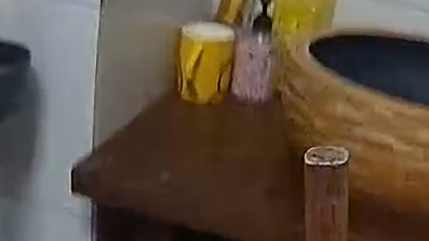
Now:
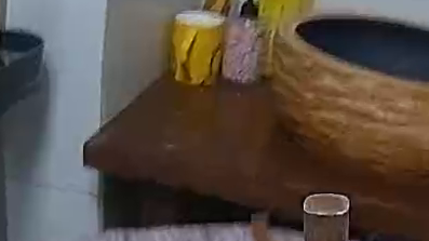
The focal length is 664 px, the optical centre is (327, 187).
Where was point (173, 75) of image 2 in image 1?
[178, 92]
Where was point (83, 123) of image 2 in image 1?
[75, 145]
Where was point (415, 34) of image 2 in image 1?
out of view
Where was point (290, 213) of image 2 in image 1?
out of view
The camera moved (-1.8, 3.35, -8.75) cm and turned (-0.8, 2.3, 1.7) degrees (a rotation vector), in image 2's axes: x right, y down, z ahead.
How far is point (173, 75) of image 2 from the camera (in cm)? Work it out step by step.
Match in image 1: (178, 92)
Lens distortion: too large to triangulate
Depth ≈ 108.7 cm
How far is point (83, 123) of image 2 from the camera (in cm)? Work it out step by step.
Match in image 1: (75, 145)
Lens distortion: too large to triangulate
Depth ≈ 89.1 cm
